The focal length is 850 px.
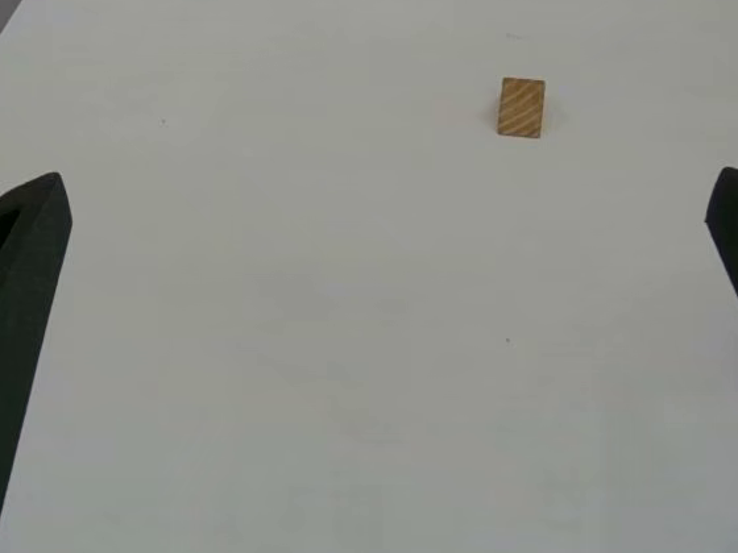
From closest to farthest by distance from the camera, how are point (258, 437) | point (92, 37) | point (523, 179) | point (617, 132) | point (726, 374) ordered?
point (258, 437) < point (726, 374) < point (523, 179) < point (617, 132) < point (92, 37)

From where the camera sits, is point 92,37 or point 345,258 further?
point 92,37

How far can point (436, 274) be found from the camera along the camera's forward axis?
1.366ft

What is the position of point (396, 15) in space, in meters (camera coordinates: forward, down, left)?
(0.615, -0.192, -0.019)

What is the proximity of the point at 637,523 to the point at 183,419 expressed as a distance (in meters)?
0.182

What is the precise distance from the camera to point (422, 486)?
13.05 inches

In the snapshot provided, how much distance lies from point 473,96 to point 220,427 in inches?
11.10

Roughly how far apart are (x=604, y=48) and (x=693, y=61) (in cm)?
5.8

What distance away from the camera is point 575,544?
0.315m

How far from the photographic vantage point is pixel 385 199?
0.460 m

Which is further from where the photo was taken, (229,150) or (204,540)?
(229,150)

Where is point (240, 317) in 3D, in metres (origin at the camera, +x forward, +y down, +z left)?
(0.396, 0.019, 0.060)

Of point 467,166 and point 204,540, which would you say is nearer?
point 204,540

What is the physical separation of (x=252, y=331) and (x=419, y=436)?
9.4 cm

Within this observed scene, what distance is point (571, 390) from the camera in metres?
0.366

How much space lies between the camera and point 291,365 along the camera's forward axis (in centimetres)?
37.6

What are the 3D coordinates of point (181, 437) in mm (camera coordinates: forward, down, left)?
(348, 65, 77)

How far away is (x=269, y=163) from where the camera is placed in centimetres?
48.3

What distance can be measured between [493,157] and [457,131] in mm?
33

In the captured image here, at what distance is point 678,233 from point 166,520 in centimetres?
28.5

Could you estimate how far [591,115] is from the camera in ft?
1.695

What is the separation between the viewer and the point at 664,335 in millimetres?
389

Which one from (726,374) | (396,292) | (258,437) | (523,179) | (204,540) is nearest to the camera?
(204,540)
